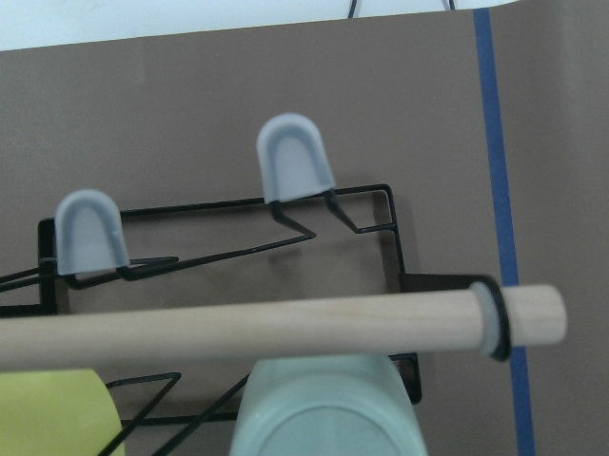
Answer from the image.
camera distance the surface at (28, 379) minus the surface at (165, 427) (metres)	-0.108
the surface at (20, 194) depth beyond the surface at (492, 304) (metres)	0.204
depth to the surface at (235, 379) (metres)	0.281
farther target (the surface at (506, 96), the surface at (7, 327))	surface at (506, 96)
